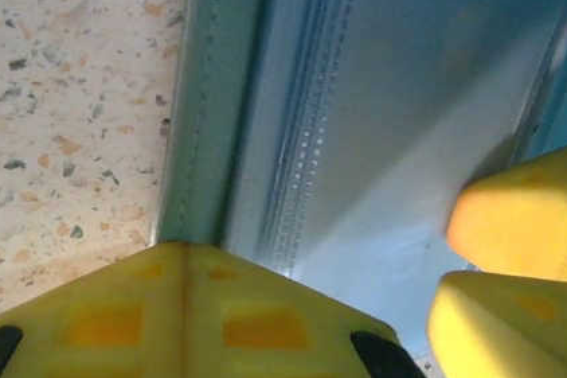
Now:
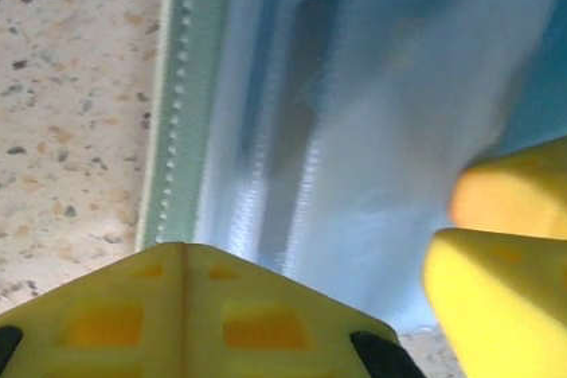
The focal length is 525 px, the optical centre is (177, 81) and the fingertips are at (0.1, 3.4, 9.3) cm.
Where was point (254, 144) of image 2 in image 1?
[293, 152]
